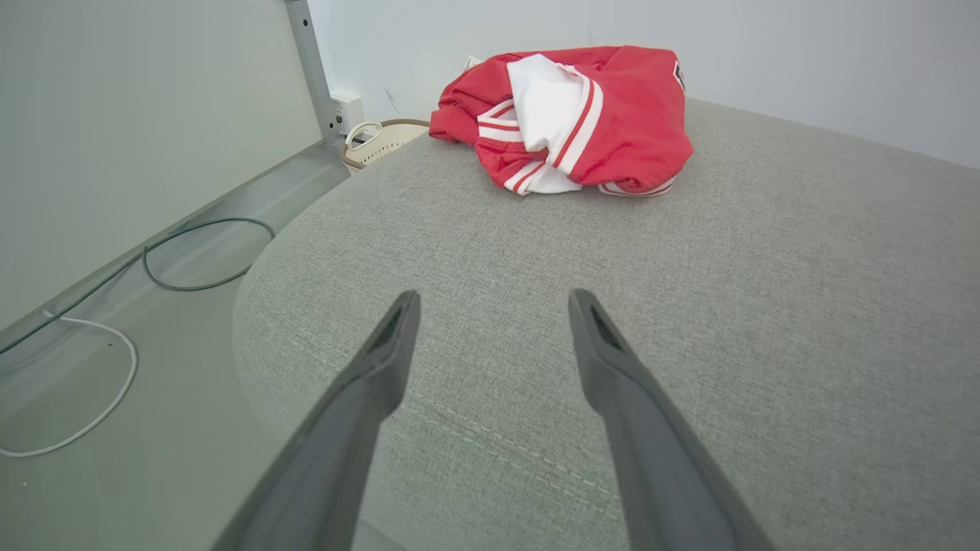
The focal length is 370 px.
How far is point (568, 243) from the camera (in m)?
0.216
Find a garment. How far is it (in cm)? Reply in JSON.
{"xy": [566, 115], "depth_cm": 22.9}
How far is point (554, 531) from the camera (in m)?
0.147
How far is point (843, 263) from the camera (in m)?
0.197
